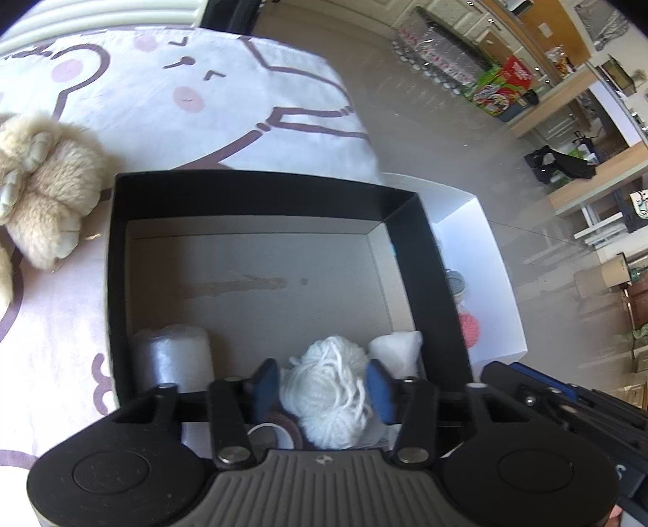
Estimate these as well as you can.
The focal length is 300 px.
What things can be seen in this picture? There is an open box with white yarn and a roll of clear material in it, a white bin beside it, a fluffy plush toy, a patterned cloth, a black gripper, and furniture in the background.
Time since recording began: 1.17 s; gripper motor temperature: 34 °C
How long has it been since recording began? 1.17 s
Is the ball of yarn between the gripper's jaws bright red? No, the yarn is white.
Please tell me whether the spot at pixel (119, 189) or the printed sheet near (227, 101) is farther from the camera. printed sheet near (227, 101)
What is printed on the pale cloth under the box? Cartoon faces with pink cheeks and brown outlines
